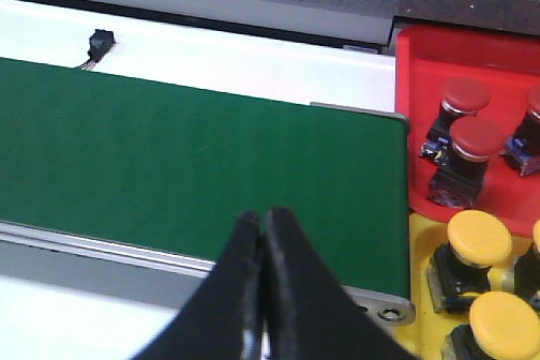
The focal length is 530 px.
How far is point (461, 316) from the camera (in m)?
0.364
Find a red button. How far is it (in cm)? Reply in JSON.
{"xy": [465, 93], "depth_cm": 42.0}
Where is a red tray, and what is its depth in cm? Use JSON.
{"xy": [511, 63], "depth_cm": 55.7}
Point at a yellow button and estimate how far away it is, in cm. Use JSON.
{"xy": [506, 326], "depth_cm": 28.5}
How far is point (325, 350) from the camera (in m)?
0.065
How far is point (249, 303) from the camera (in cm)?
7.7
